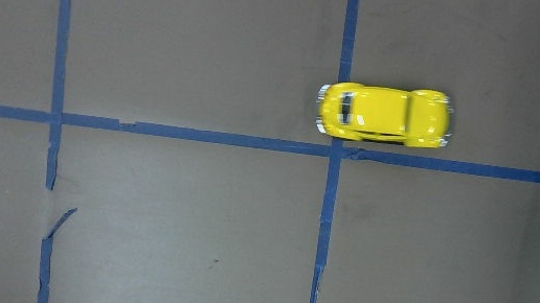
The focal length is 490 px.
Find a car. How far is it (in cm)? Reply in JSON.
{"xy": [358, 112], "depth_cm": 40.7}
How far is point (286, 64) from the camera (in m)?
0.42
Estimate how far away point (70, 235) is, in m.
0.44
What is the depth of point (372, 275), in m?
0.44
